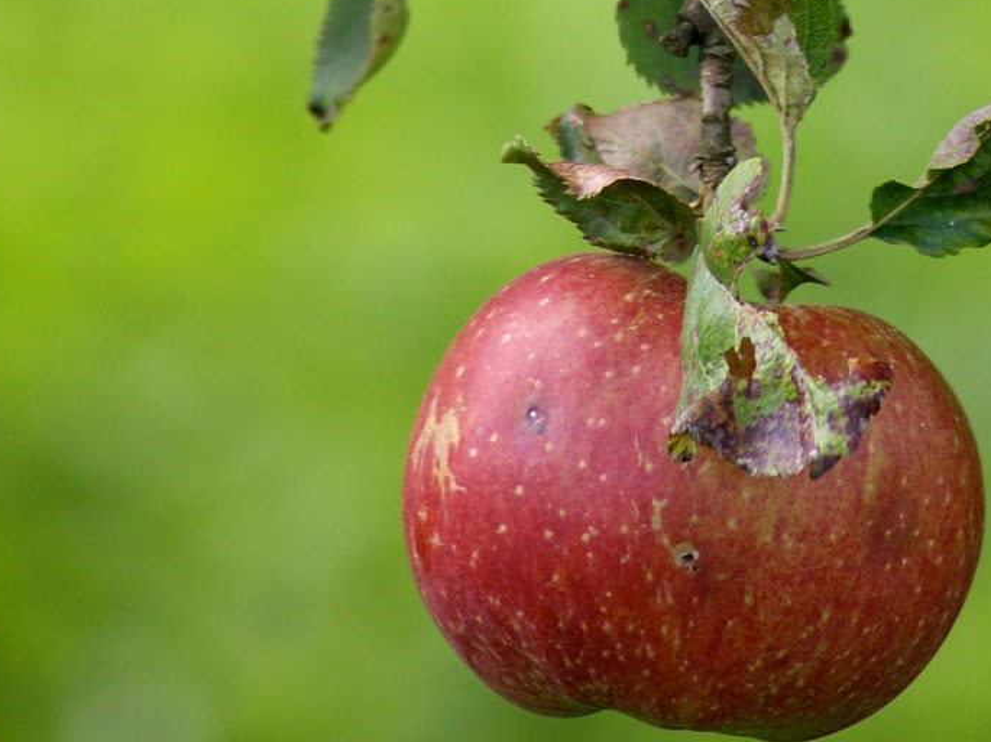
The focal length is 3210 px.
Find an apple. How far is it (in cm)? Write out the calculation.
Location: (670, 531)
Endpoints: (414, 443), (964, 599)
Span in the image = √((964 − 414)² + (599 − 443)²) = 572 px
True span ≈ 7.3 cm
Depth = focal length × true span / span in the image = 3210 × 7.3 / 572 = 41.0 cm
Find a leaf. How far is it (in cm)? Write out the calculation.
Location: (758, 359)
Endpoints: (713, 197), (796, 470)
Span in the image = √((796 − 713)² + (470 − 197)²) = 285 px
True span ≈ 3.3 cm
Depth = focal length × true span / span in the image = 3210 × 3.3 / 285 = 37.2 cm
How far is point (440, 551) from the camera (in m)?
0.42
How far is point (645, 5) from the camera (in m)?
0.44
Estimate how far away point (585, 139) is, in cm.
42.3
